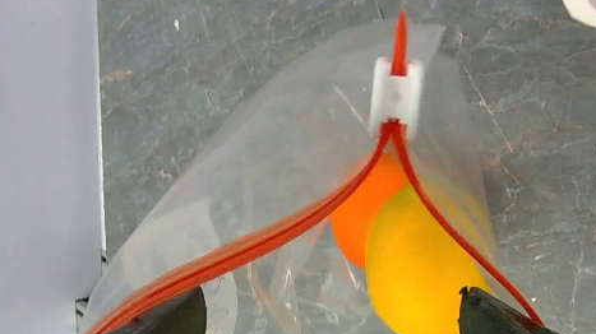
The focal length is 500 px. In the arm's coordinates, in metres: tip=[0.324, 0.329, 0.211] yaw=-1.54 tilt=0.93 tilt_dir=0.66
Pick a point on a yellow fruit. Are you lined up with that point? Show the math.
Yellow fruit: pixel (417, 268)
Going straight down, the gripper lands at: (447, 251)
Gap right in the picture ≈ -0.009 m
Gap up in the picture ≈ -0.008 m
Picture right, in the arm's axes = (cos(yaw), sin(yaw)) = (cos(-1.54), sin(-1.54)) = (0.031, -1.000)
Picture up, in the arm's axes = (-sin(yaw), cos(yaw)) = (1.000, 0.031)
Move = gap right × picture right + gap up × picture up = -0.009 × (0.031, -1.000) + (-0.008) × (1.000, 0.031) = (-0.008, 0.009) m
New position = tip + move = (0.324, 0.329) + (-0.008, 0.009) = (0.316, 0.338) m
Distance to move = √((-0.008)² + 0.009²) = 0.012 m
Lined up (within 0.02 m)? 0.012 < 0.02, so yes
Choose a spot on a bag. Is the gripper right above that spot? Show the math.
Bag: pixel (327, 290)
Going straight down, the gripper lands at: (447, 251)
Gap right in the picture ≈ -0.159 m
Gap up in the picture ≈ -0.074 m
Picture right, in the arm's axes = (cos(yaw), sin(yaw)) = (cos(-1.54), sin(-1.54)) = (0.031, -1.000)
Picture up, in the arm's axes = (-sin(yaw), cos(yaw)) = (1.000, 0.031)
Move = gap right × picture right + gap up × picture up = -0.159 × (0.031, -1.000) + (-0.074) × (1.000, 0.031) = (-0.079, 0.157) m
New position = tip + move = (0.324, 0.329) + (-0.079, 0.157) = (0.245, 0.486) m
Distance to move = √((-0.079)² + 0.157²) = 0.176 m
Lined up (within 0.02 m)? 0.176 ≥ 0.02, so no
